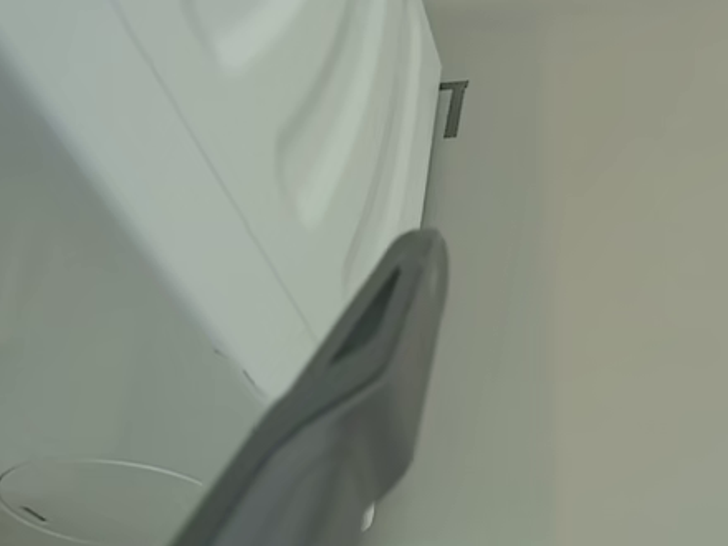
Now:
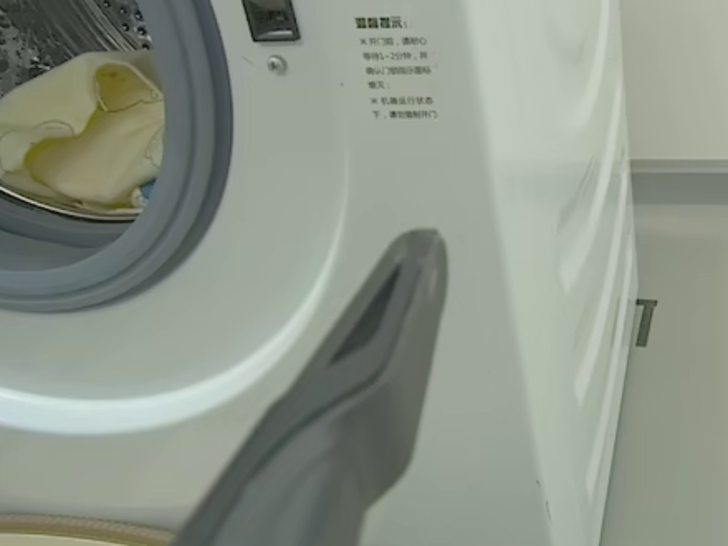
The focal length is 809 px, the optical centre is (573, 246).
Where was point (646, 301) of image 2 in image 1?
[453, 84]
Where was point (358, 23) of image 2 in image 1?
out of view
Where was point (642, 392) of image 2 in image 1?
[453, 194]
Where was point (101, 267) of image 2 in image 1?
out of view
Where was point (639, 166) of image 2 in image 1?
out of view
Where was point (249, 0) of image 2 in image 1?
out of view
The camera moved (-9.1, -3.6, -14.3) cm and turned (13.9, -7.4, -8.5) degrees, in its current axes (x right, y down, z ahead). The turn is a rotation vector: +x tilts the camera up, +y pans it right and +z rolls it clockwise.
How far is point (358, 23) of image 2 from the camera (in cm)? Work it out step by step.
Match in image 1: out of view, so can't triangulate
Depth ~ 33.9 cm
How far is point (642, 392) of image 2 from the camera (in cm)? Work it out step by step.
Match in image 1: (453, 194)
Lens distortion: small
Corrected for the turn = (453, 194) rotated by (-13.9, 7.4, 8.5) degrees = (552, 381)
Parallax in x = 552 - 642 = -90 px
Pixels from centre = 552 - 573 = -21 px
Depth = (focal length * move right - pixels from centre * move ahead) / parallax = (809 * (-9.1) - (-21) * (-14.3)) / (-90) = (-7361.9 - 300.3) / (-90) = -7662.2 / (-90) = 85.1 cm
